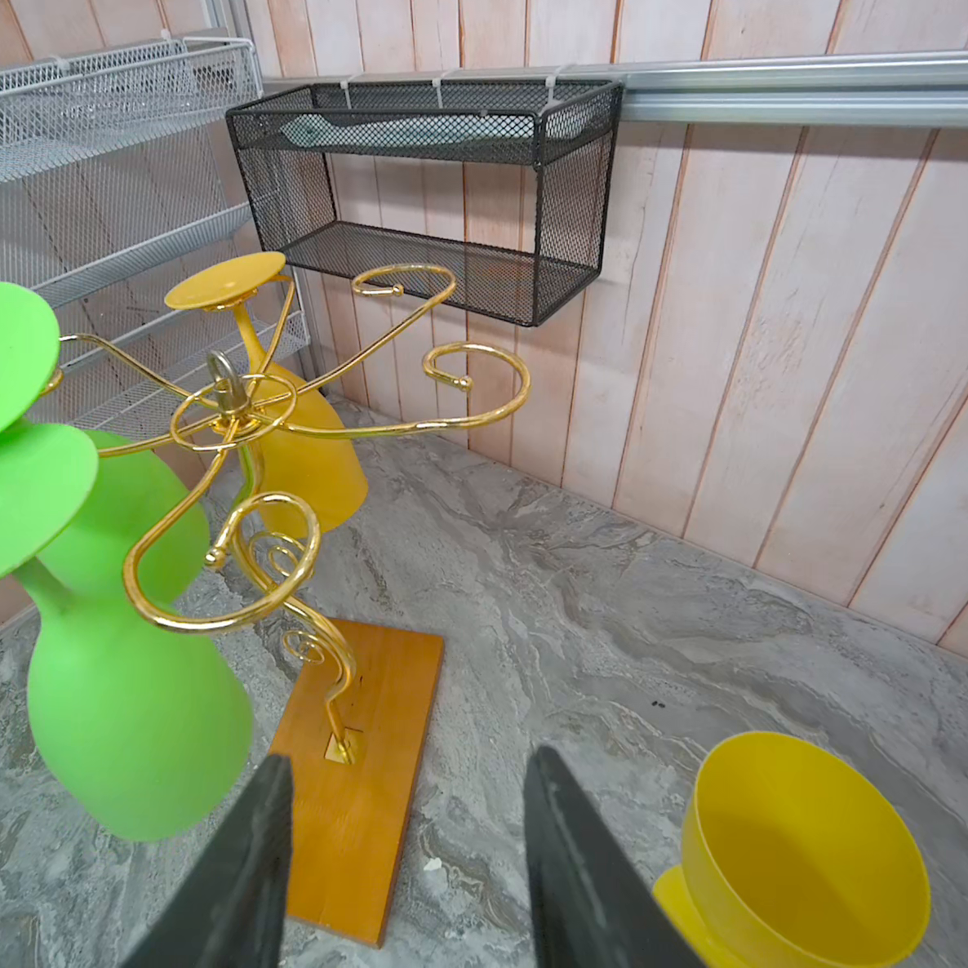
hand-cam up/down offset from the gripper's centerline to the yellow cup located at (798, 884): down: 209 millimeters
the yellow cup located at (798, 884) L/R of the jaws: right
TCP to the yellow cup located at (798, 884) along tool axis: 99 millimeters
